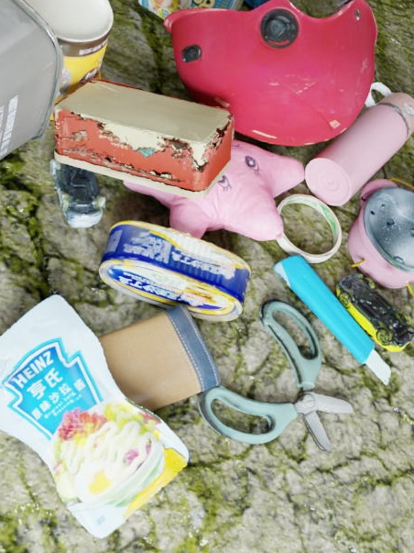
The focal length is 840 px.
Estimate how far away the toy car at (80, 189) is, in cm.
84.8
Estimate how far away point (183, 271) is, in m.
0.805
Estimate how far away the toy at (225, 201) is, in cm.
90.7
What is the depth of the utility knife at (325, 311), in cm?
92.6
